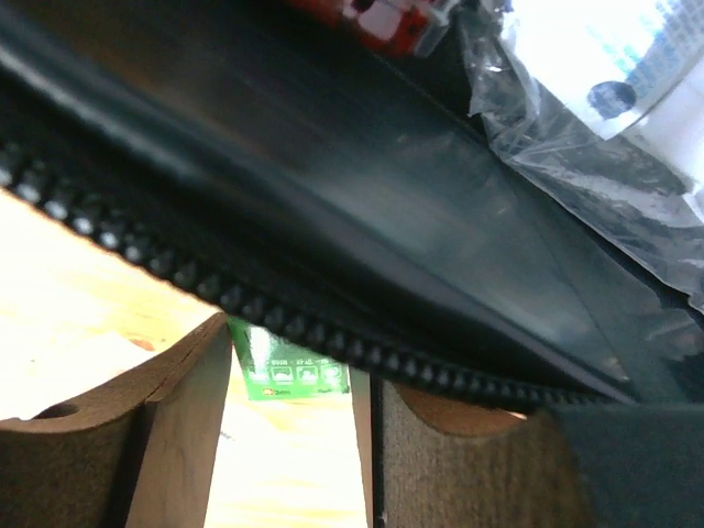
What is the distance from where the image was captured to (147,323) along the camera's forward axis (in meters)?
0.153

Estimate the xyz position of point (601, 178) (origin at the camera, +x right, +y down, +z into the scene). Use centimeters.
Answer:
(5.3, -1.8, 10.7)

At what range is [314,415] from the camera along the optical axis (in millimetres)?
194

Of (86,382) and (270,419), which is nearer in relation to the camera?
(86,382)

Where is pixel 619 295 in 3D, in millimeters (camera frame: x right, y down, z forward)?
(60, 7, 112)

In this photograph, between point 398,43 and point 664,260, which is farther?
point 664,260

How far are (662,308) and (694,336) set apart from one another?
0.042ft

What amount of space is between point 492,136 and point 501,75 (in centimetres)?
1.4

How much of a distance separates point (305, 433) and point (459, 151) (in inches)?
5.86

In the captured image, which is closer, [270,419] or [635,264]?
[635,264]

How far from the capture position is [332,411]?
19.3 centimetres

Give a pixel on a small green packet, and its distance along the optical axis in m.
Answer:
(290,372), 0.143 m

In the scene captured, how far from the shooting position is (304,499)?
0.795 ft

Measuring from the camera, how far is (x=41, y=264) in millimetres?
135

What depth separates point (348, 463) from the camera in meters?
0.221

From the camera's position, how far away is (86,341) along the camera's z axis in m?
0.157

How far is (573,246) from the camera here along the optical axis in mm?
109

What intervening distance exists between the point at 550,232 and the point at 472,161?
0.079ft
